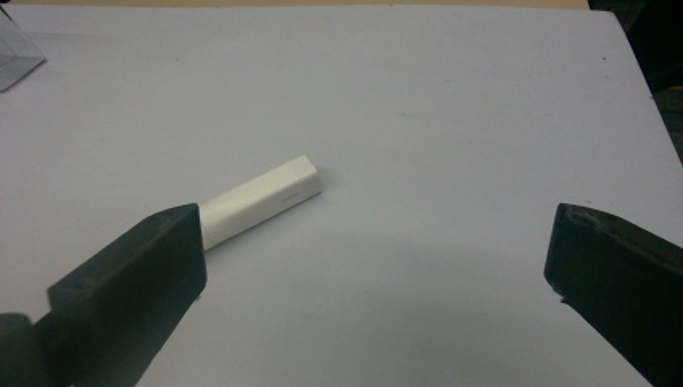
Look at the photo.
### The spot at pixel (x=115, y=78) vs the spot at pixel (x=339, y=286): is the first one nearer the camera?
No.

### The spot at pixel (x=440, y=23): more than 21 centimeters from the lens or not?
Yes.

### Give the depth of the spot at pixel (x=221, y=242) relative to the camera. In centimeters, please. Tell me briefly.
Close to 20.1 centimeters.

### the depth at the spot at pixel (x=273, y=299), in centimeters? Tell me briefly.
About 17.8 centimeters from the camera.

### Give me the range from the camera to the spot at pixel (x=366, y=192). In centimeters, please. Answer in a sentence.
It's about 21.3 centimeters away.

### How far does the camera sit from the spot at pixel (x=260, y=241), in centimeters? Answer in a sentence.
It's 19.9 centimeters away.

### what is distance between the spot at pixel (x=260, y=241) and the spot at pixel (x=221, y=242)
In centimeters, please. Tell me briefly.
Roughly 2.3 centimeters in a straight line.

